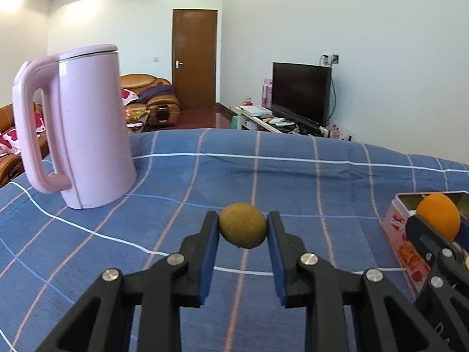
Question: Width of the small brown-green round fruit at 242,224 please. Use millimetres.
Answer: 25 millimetres

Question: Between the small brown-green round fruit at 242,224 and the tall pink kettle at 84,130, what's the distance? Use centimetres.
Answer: 23.4 centimetres

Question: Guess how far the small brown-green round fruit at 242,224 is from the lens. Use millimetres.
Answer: 107 millimetres

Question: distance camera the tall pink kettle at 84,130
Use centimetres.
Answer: 21.6 centimetres

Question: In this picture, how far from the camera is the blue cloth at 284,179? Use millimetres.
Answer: 303 millimetres

